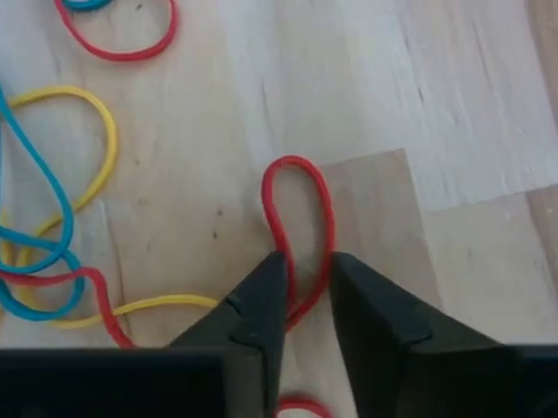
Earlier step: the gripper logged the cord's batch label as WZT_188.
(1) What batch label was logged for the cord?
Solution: WZT_188
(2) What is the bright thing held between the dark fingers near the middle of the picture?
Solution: A red loop of cord
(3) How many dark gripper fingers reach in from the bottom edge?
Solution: There are two dark gripper fingers.
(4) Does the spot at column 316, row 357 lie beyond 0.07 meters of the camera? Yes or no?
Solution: Yes.
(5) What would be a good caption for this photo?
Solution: A robot gripper holds a looped cord above a wooden surface with more colourful cords lying around.
